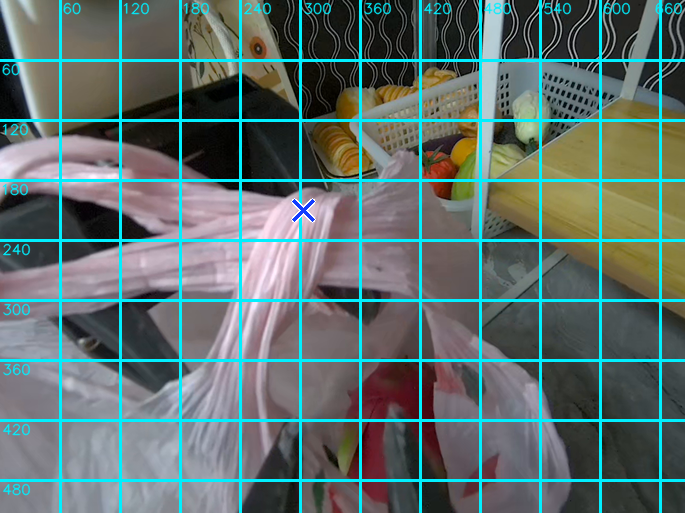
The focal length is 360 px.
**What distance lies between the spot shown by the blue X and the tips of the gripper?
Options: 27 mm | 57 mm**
57 mm

